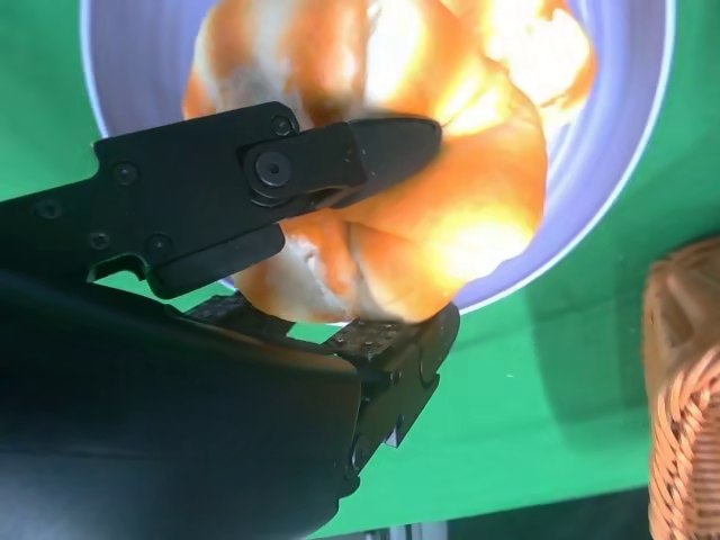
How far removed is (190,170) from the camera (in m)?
0.072

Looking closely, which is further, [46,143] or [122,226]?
[46,143]

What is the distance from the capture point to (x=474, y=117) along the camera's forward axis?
0.348 feet

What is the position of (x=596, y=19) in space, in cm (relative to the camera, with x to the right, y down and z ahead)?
(8.0, -8.5, 14.8)

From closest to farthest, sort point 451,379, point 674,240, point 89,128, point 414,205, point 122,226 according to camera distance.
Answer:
point 122,226
point 414,205
point 89,128
point 674,240
point 451,379

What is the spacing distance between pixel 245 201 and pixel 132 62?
112 mm

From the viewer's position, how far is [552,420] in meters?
0.290

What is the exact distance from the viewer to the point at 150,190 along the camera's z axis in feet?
0.228

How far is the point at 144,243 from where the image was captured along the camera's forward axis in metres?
0.070

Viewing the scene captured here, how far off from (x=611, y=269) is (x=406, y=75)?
0.169 metres

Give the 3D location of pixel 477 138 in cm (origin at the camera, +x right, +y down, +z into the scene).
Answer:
(2.8, -3.2, 10.6)

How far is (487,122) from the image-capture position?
0.107 meters

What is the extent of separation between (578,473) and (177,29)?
379 millimetres

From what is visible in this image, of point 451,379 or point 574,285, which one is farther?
point 451,379

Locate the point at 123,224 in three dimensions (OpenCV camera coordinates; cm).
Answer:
(-3.8, -0.7, 6.8)

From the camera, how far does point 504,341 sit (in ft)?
0.792

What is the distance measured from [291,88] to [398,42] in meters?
0.025

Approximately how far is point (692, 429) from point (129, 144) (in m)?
0.212

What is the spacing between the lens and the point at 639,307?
231 mm

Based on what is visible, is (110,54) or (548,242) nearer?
(110,54)

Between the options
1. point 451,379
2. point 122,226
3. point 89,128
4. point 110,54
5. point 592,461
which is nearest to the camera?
point 122,226

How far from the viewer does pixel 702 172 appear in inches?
7.34

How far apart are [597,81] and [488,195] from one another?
0.308 feet
